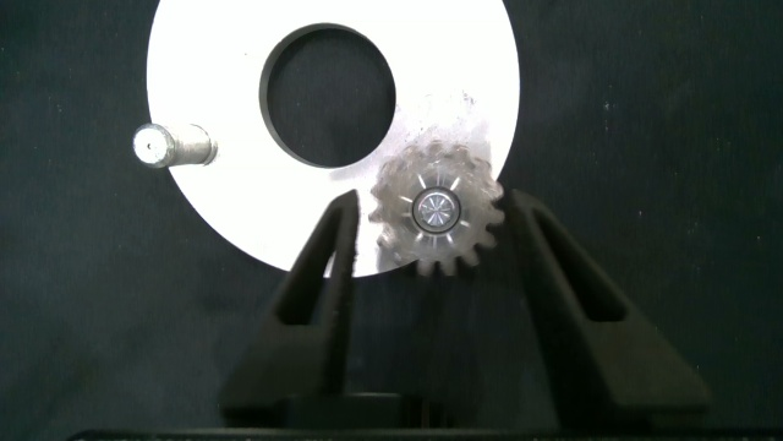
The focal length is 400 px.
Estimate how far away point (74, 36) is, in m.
0.154
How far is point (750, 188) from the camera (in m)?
0.146
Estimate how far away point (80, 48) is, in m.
0.155
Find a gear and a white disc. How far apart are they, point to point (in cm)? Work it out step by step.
Gear: at (436, 190), depth ~ 11.2 cm
White disc: at (259, 194), depth ~ 15.5 cm
Gap across the image ~ 6.4 cm
Depth gap = 15.5 - 11.2 = 4.3 cm
Straight-line distance = sqrt(gap across the image**2 + depth gap**2) = sqrt(6.4**2 + 4.3**2) = 7.7 cm
